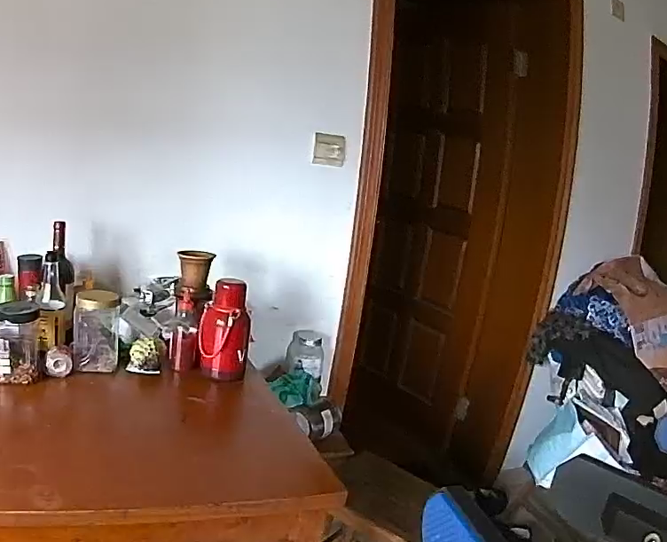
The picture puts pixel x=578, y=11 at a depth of 1.6 metres.
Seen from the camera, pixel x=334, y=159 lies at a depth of 1.4 metres.
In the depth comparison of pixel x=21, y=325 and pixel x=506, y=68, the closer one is pixel x=21, y=325.
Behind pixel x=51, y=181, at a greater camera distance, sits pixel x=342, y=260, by 0.4 metres.
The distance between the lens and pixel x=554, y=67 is 1.7 metres.
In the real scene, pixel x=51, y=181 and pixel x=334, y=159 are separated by 0.7 metres, point to point.
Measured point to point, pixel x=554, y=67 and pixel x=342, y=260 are 1.1 metres apart.
